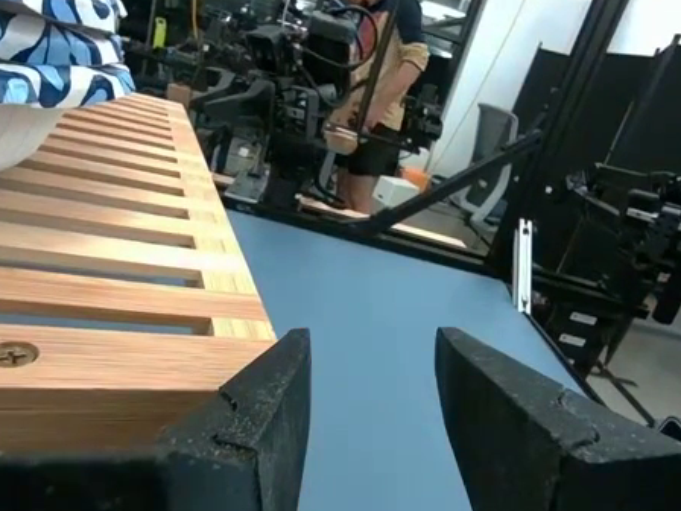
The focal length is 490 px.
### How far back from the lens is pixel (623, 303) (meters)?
0.851

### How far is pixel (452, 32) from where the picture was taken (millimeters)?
3617

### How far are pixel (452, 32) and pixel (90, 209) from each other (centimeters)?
390.4

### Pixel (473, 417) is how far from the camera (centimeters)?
8.5

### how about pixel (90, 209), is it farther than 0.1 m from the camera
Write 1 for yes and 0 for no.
1

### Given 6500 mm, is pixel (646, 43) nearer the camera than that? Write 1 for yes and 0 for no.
1

